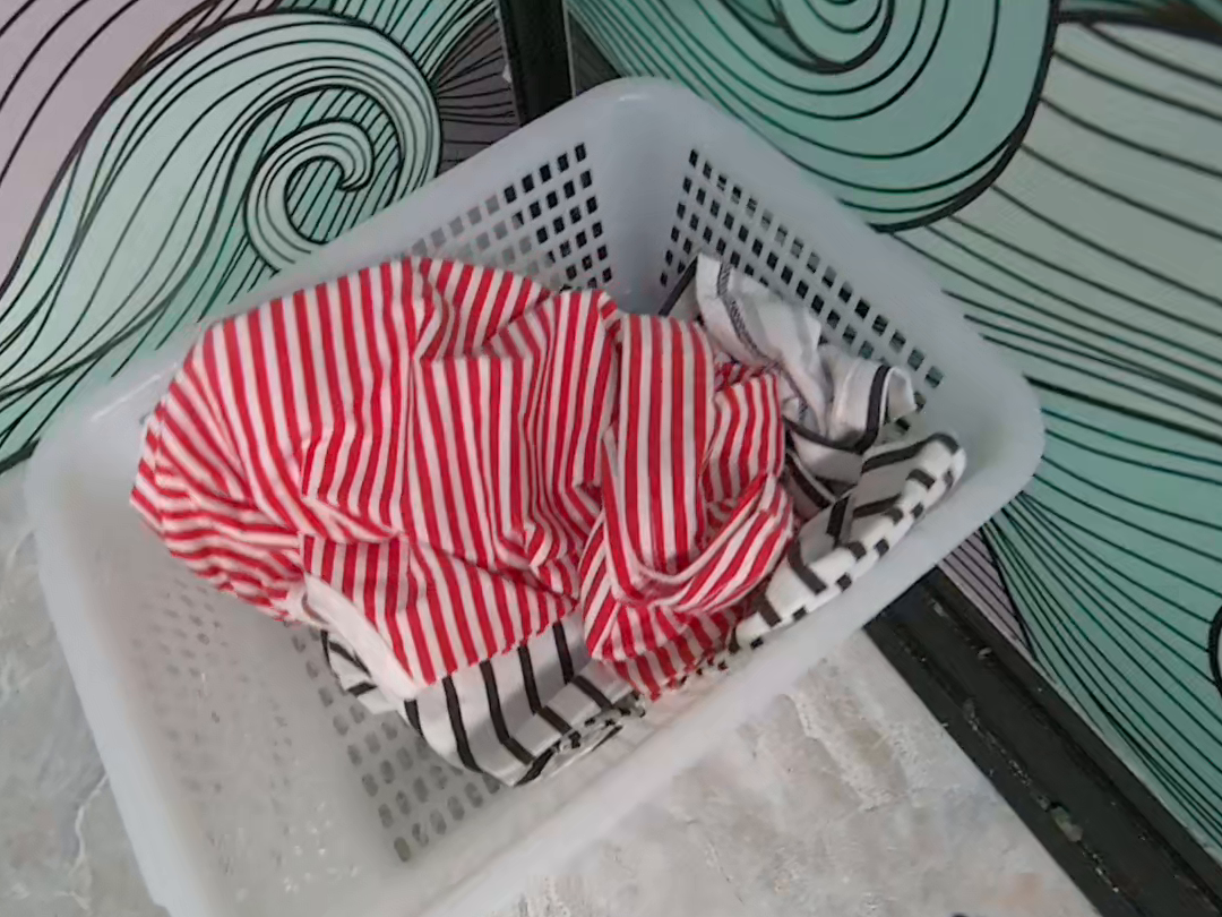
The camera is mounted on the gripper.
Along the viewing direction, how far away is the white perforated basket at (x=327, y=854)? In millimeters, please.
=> Around 319 millimeters.
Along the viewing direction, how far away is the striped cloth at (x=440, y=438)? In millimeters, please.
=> Around 316 millimeters.
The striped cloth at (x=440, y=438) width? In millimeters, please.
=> Around 183 millimeters.
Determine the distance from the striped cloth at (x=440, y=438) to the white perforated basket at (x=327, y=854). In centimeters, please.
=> Around 17 centimeters.
